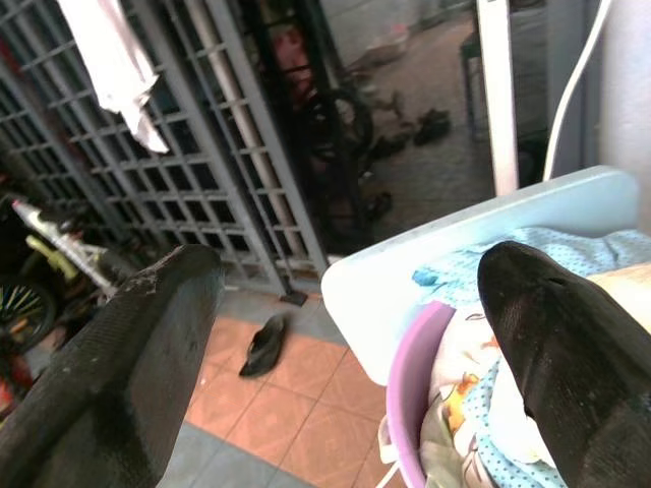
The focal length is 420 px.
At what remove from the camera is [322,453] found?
3.105 ft

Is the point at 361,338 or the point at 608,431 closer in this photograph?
the point at 608,431

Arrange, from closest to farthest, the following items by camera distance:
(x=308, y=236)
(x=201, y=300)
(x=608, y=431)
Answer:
(x=608, y=431), (x=201, y=300), (x=308, y=236)

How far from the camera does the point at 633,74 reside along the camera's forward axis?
667mm

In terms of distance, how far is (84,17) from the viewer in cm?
104.1

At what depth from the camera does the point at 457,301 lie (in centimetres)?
42.7

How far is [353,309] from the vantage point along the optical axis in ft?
1.508

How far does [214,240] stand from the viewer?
145.6cm

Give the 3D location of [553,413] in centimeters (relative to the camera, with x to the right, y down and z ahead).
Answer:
(4.0, 3.1, 7.3)

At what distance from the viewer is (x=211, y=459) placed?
102.3cm

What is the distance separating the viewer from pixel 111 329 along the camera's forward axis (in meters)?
0.062

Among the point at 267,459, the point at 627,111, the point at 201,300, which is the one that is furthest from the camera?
the point at 267,459

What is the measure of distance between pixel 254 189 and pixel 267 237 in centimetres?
16.8

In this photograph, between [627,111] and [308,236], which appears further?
[308,236]

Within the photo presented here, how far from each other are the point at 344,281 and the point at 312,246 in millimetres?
769

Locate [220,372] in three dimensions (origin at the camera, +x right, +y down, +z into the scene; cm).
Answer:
(-32.4, 39.0, 122.9)

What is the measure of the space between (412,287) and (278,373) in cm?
80.2

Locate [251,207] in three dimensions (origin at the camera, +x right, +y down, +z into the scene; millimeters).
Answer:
(-232, -105, 1249)

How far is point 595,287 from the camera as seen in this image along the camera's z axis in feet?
0.238

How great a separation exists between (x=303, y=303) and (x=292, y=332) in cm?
11.7

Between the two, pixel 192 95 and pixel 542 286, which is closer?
pixel 542 286

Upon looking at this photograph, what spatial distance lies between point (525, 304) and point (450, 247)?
378 mm

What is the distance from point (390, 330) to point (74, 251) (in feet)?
4.484
